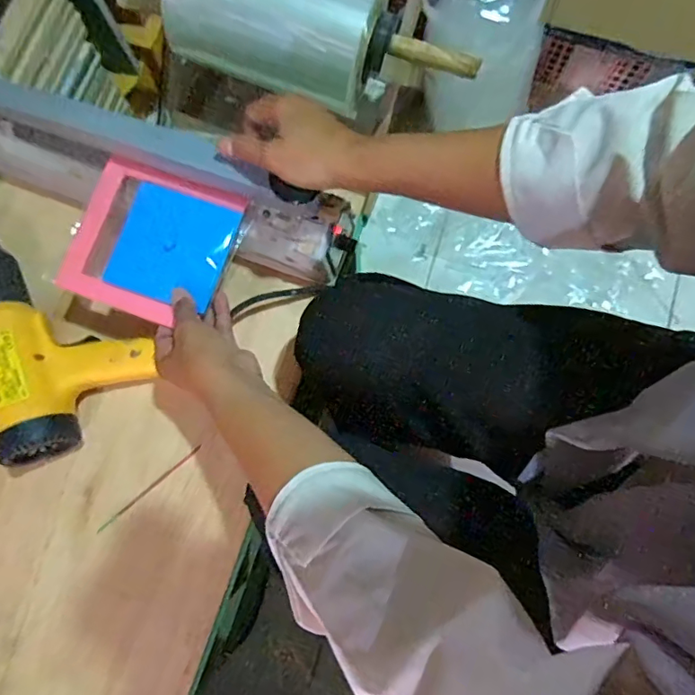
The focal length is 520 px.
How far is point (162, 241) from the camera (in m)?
0.468
